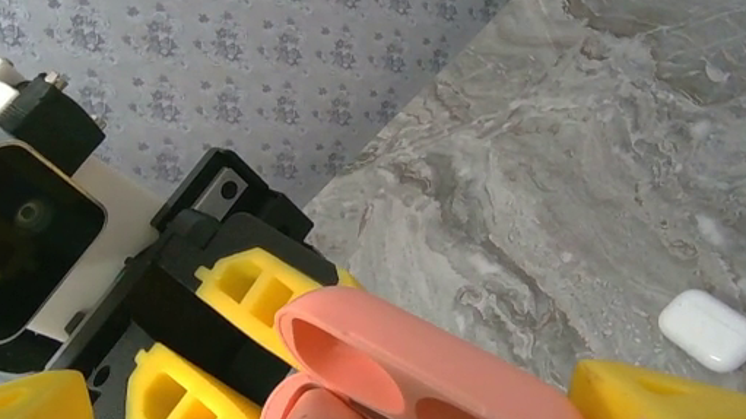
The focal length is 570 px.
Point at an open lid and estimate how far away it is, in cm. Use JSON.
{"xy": [437, 387], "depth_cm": 8.6}
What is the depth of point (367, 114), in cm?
88.6
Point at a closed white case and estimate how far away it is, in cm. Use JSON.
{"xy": [710, 330], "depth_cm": 39.9}
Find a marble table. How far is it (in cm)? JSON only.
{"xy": [583, 146], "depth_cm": 59.1}
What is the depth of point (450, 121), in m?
0.742
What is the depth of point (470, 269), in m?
0.579
